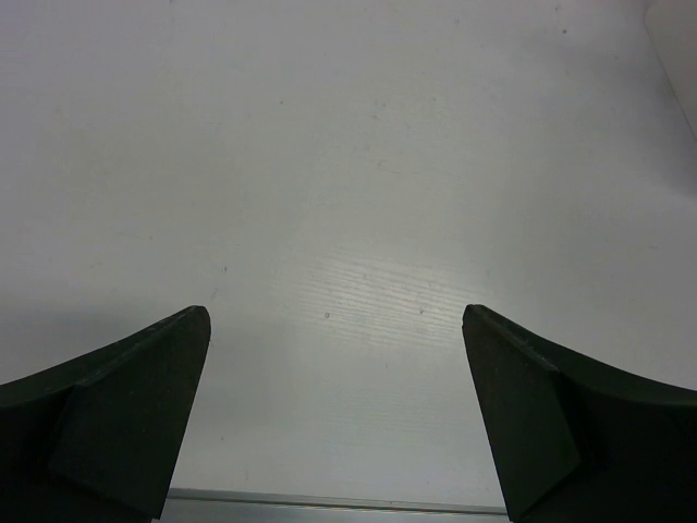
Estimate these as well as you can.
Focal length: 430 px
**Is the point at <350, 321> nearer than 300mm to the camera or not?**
No

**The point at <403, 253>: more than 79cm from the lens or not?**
No

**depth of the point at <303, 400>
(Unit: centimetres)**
34.5cm

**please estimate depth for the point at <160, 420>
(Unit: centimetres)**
11.3cm

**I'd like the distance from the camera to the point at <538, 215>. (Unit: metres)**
0.421m

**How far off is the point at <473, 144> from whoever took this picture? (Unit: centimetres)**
41.2cm

